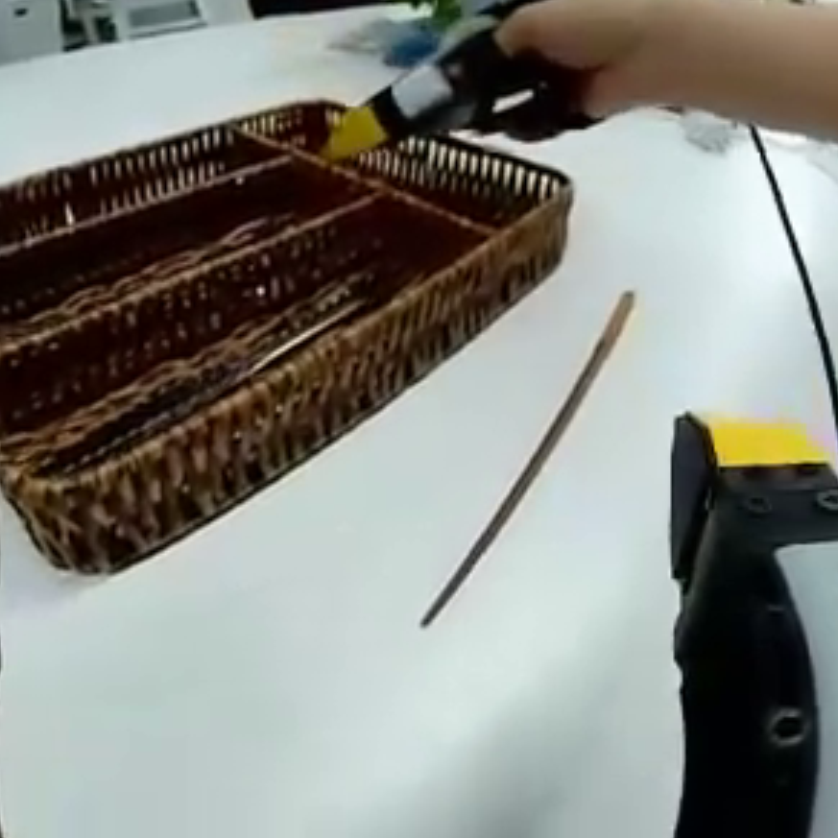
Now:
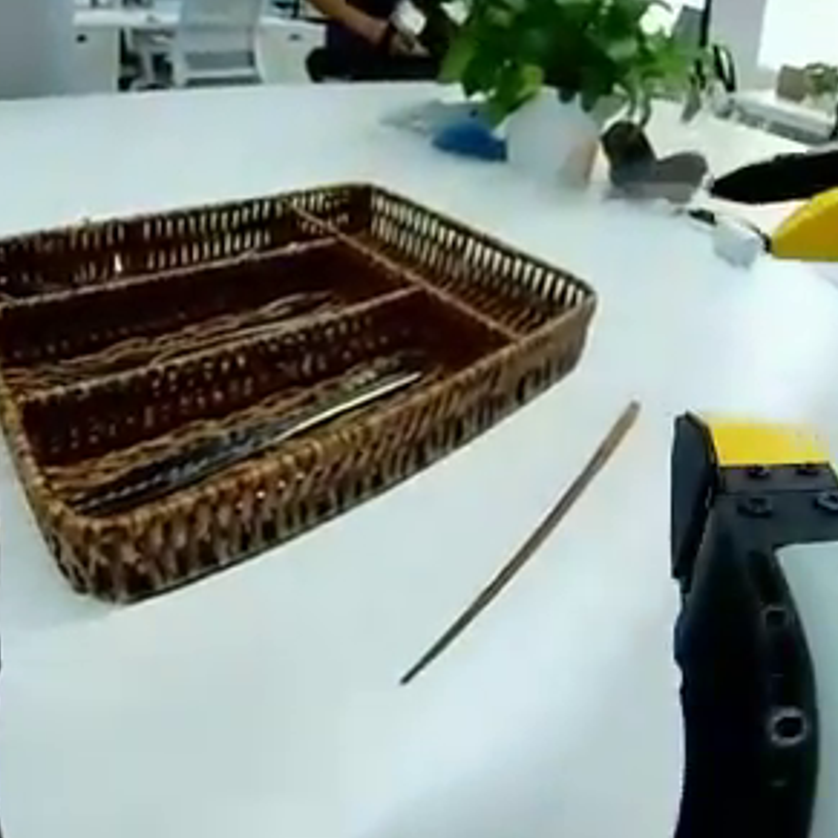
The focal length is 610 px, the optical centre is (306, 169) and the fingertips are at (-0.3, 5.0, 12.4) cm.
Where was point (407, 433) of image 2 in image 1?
[389, 347]
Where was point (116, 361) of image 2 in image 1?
[75, 312]
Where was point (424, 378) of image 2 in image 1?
[402, 287]
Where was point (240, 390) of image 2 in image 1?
[207, 324]
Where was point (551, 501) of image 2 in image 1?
[556, 401]
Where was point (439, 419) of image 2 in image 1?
[422, 327]
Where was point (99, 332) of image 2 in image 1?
[54, 285]
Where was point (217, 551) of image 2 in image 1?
[200, 501]
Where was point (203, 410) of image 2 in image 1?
[169, 351]
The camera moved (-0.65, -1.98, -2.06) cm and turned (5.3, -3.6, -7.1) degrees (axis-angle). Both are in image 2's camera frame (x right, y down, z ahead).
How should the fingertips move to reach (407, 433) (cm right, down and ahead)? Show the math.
Same point in image 1: (389, 347)
Lens distortion: too large to triangulate
Depth by eye ≈ 25.7 cm
Right of the camera ≈ 4.6 cm
Down from the camera ≈ 12.0 cm
Offset = (right, down, depth) − fingertips = (4.6, 12.0, 25.7) − (-0.3, 5.0, 12.4) = (4.9, 7.0, 13.3) cm
Would the fingertips close on that exact spot? no
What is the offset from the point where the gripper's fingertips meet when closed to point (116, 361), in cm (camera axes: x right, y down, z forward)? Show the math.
Same point in image 1: (75, 312)
Lens distortion: too large to triangulate
Depth by eye ≈ 32.9 cm
Right of the camera ≈ -11.0 cm
Down from the camera ≈ 11.1 cm
Offset = (right, down, depth) − fingertips = (-11.0, 11.1, 32.9) − (-0.3, 5.0, 12.4) = (-10.7, 6.1, 20.5) cm
Would the fingertips close on that exact spot? no
